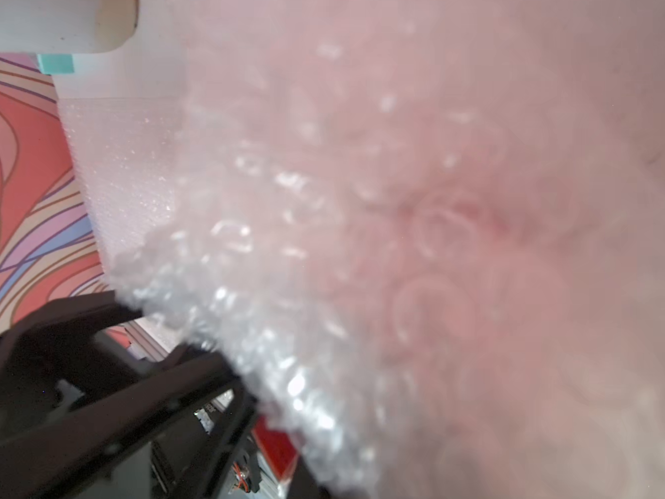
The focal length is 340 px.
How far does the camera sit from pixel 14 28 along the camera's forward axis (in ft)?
0.656

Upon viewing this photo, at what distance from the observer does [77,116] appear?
0.422m

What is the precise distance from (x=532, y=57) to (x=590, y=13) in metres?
0.016

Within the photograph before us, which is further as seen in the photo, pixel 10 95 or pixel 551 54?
pixel 10 95

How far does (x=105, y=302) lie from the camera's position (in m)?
0.144

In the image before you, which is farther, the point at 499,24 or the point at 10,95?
the point at 10,95

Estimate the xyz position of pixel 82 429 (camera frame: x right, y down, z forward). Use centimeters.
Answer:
(-6.8, 4.5, 9.3)

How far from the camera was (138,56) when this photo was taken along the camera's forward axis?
10.66 inches

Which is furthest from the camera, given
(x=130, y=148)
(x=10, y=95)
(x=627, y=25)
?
(x=10, y=95)

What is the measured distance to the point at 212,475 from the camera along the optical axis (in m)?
0.121

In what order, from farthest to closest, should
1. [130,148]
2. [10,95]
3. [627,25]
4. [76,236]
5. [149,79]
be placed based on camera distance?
[76,236]
[10,95]
[130,148]
[149,79]
[627,25]

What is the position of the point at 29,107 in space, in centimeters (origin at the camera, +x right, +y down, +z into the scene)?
(-42.9, -18.9, 47.5)

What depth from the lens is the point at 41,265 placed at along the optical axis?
53.0 cm

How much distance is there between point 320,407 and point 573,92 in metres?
0.118

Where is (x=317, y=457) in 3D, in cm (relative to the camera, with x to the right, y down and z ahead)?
(-0.3, 4.3, 7.6)

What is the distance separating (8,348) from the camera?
0.123 meters

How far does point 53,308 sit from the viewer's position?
14.2cm

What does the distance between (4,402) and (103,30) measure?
0.760ft

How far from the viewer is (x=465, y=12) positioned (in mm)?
110

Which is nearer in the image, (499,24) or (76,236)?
(499,24)

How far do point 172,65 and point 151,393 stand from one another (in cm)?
22.7

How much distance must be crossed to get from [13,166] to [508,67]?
25.02 inches

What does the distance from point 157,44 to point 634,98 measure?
286 millimetres
